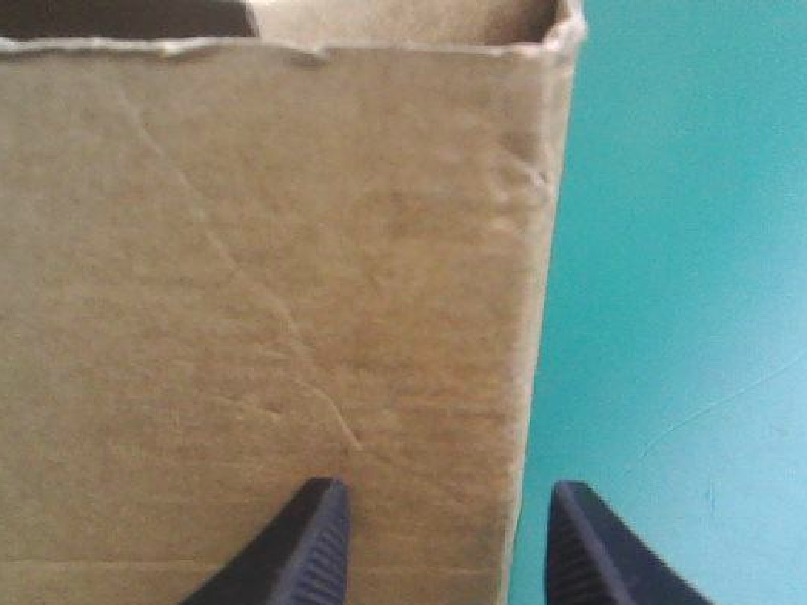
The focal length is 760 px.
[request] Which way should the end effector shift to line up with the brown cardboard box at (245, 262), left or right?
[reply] left
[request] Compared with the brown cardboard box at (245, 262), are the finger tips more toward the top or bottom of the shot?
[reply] bottom
